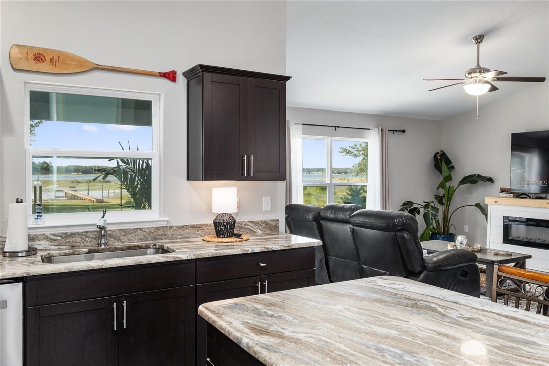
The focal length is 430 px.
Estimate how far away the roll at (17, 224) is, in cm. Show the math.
Edge pixels: (16, 202), (15, 251)
Physical span ~ 29.8 cm
Apparent span = sqrt((16 - 15)**2 + (251 - 202)**2) = 49 px
Distance = focal length * physical span / apparent span = 430 * 29.8 / 49 = 261.5 cm
